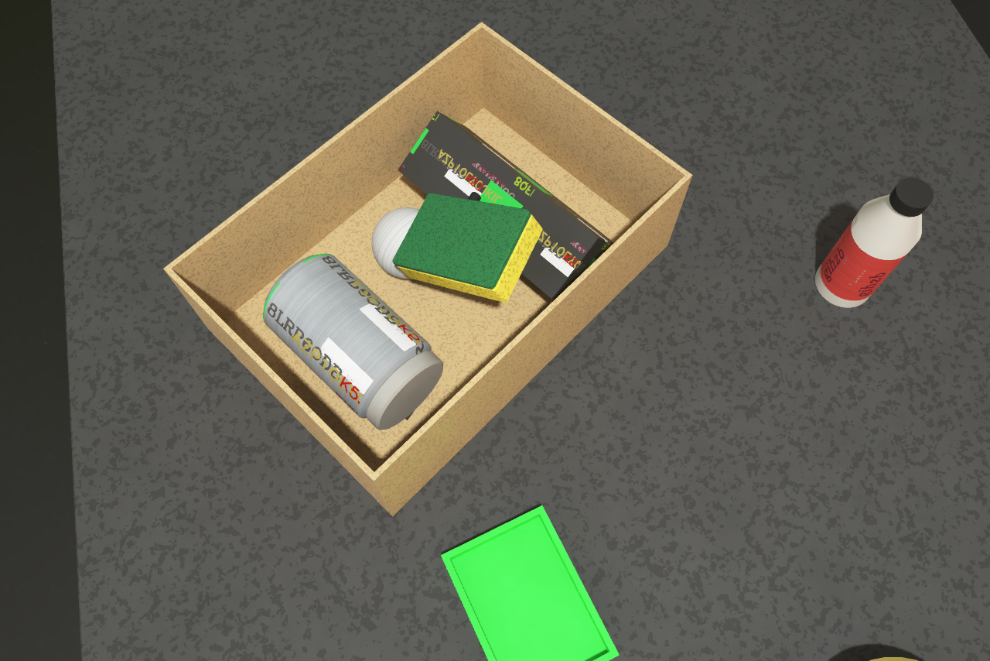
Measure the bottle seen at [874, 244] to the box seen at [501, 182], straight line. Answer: About 0.330 metres
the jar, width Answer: About 0.080 metres
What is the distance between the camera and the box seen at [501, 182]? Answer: About 0.768 metres
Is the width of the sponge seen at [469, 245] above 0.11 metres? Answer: No
